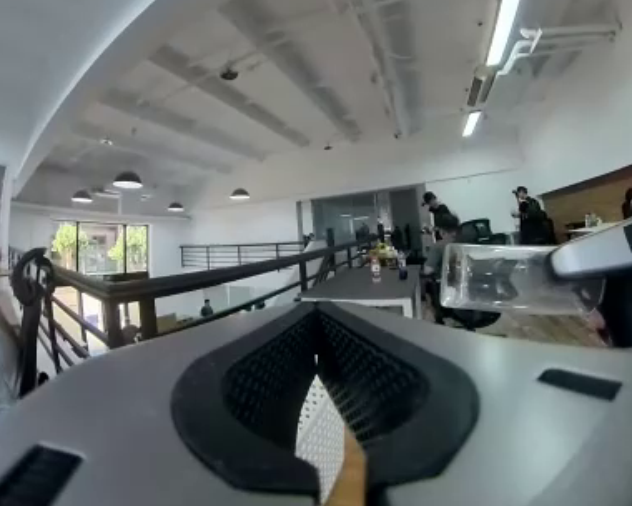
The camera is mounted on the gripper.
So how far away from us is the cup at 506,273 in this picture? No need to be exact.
7 inches
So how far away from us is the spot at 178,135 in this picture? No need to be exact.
175 inches
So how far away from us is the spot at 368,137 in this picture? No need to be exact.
220 inches
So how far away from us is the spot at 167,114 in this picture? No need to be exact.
150 inches
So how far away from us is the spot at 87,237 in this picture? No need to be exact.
190 inches
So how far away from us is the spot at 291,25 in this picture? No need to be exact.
83 inches
